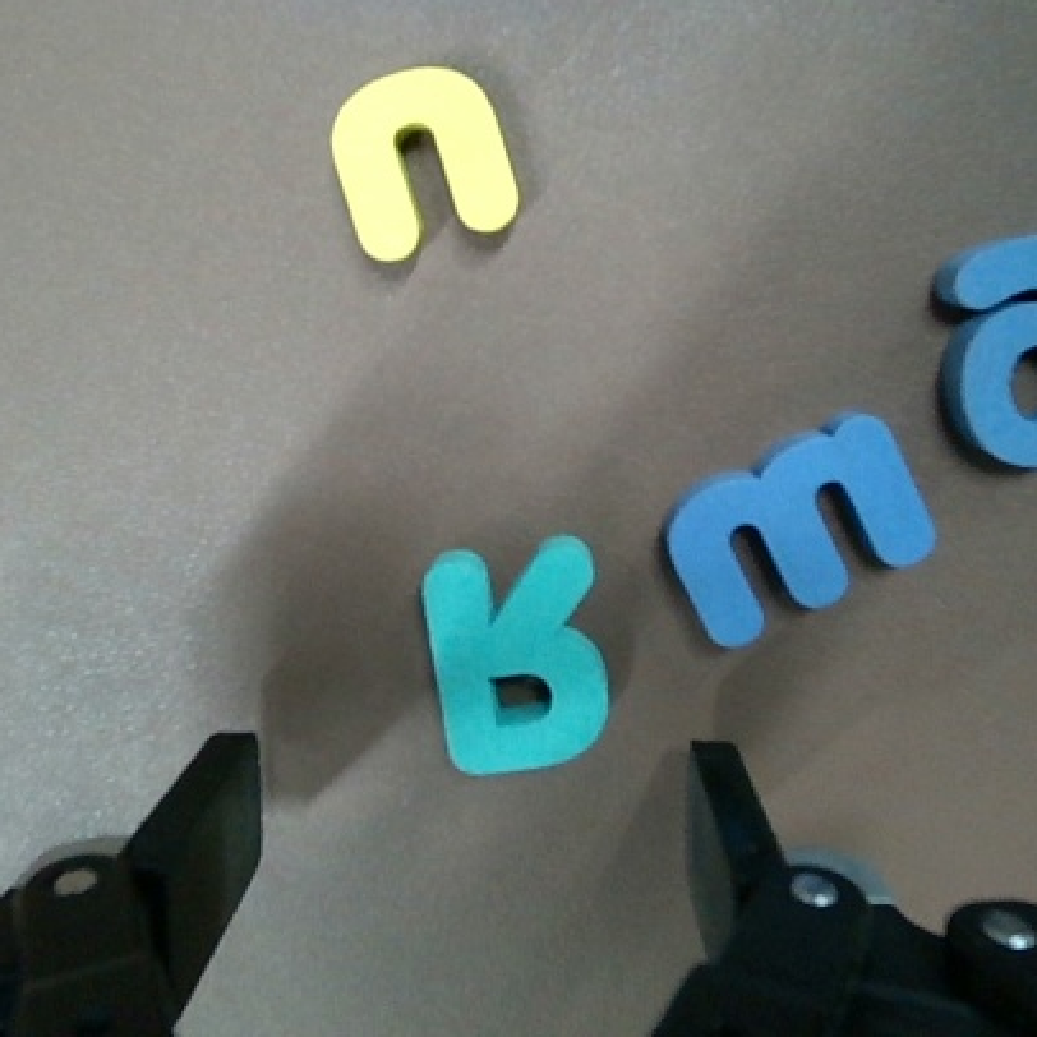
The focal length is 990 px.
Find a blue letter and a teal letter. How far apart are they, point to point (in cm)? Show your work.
Blue letter: pixel (851, 455), depth ~ 14.3 cm
Teal letter: pixel (489, 655), depth ~ 14.9 cm
Gap in the image plane ~ 6.1 cm
Depth gap = 14.9 - 14.3 = 0.6 cm
Distance = sqrt(gap in the image plane**2 + depth gap**2) = sqrt(6.1**2 + 0.6**2) = 6.1 cm
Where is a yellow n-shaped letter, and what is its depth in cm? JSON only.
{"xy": [443, 103], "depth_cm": 13.6}
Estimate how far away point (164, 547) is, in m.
0.154
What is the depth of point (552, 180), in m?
0.144
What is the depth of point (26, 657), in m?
0.157
